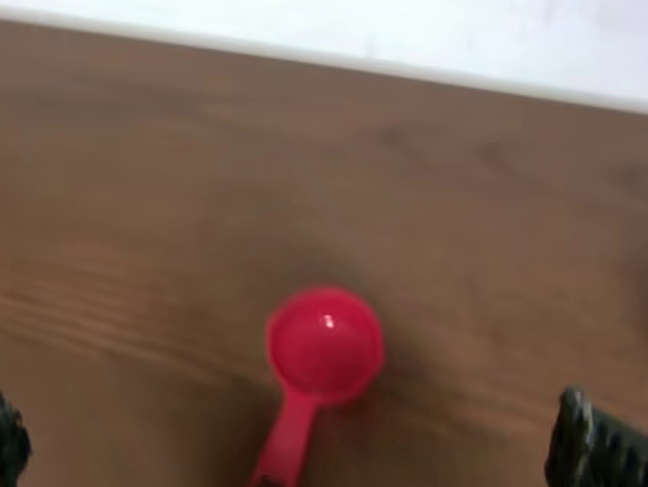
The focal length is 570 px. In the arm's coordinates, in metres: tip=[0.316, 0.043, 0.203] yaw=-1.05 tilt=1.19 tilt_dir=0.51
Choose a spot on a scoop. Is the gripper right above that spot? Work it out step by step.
Scoop: at (324, 326)
Going straight down, the gripper lands: below the image
Gap right in the image ≈ 0.028 m
Gap up in the image ≈ 0.144 m
Image right, in the arm's axes = (cos(yaw), sin(yaw)) = (cos(-1.05), sin(-1.05)) = (0.498, -0.867)
Image up, in the arm's axes = (-sin(yaw), cos(yaw)) = (0.867, 0.498)
Move = gap right * image right + gap up * image up = 0.028 * (0.498, -0.867) + 0.144 * (0.867, 0.498) = (0.139, 0.047) m
Target = tip + move = (0.316, 0.043) + (0.139, 0.047) = (0.455, 0.090) m
Distance to move = sqrt(0.139^2 + 0.047^2) = 0.147 m
Lined up (within 0.02 m)? 0.147 >= 0.02, so no
